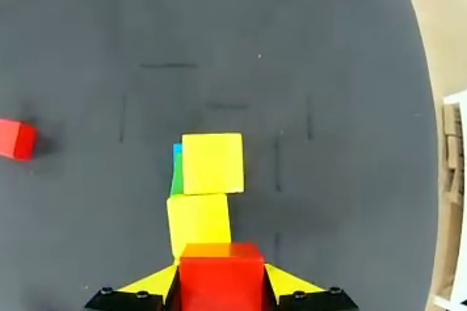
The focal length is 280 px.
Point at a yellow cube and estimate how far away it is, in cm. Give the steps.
Pixel: (213, 156)
Edges: (211, 134), (213, 193)
Size in the image = √((213 − 211)² + (193 − 134)²) = 59 px
Real size ≈ 2.9 cm
Distance from the camera = focal length × real size ÷ size in the image = 280 × 2.9 ÷ 59 = 13.8 cm
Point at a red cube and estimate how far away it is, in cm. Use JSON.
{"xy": [15, 138], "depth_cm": 17.2}
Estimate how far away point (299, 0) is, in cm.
24.3
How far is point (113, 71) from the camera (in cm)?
21.5
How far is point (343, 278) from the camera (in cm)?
23.4
